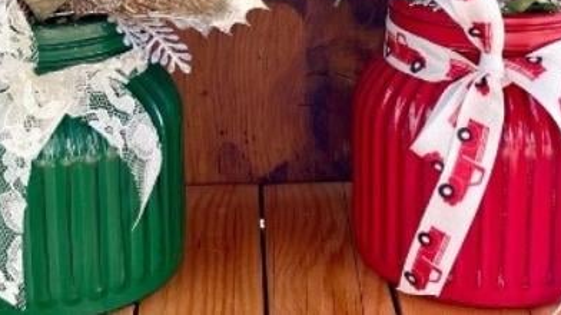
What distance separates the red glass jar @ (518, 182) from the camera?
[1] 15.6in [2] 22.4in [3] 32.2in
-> [3] 32.2in
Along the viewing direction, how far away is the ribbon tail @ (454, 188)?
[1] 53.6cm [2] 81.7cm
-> [2] 81.7cm
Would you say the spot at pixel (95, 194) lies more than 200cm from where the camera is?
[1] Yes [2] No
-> [2] No
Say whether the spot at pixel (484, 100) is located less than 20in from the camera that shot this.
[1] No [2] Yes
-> [1] No
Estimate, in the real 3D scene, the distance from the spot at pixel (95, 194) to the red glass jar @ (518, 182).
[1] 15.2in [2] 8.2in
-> [2] 8.2in
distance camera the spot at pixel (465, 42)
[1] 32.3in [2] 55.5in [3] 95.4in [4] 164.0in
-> [1] 32.3in
